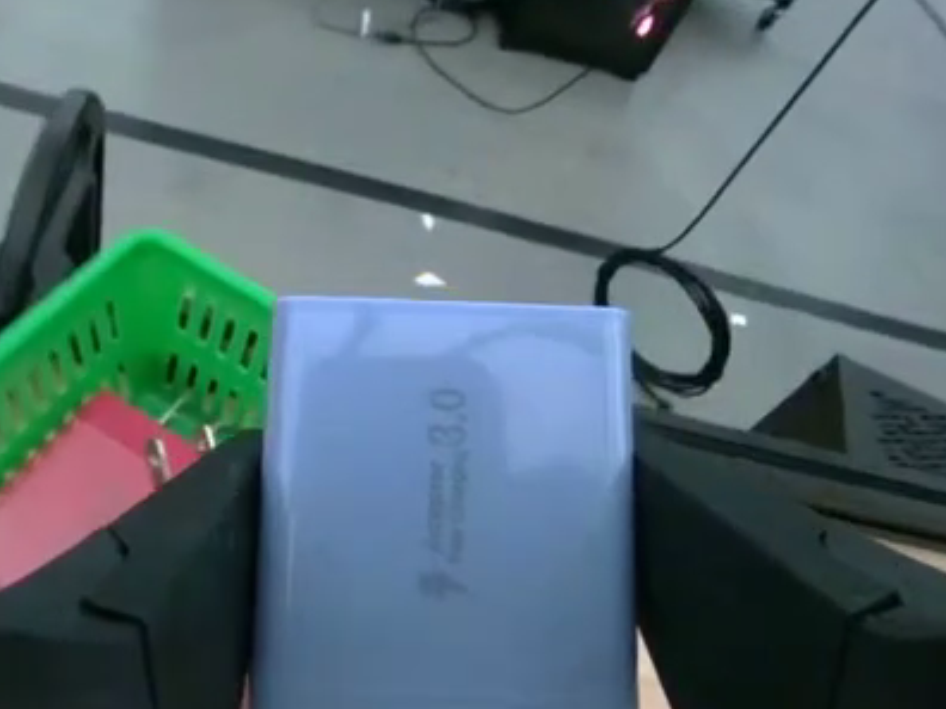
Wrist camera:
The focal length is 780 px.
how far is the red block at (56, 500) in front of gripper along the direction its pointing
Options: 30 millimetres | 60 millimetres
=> 60 millimetres
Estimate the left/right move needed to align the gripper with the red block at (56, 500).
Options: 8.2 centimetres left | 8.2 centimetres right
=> 8.2 centimetres left
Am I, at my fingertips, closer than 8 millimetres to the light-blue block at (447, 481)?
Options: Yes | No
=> No
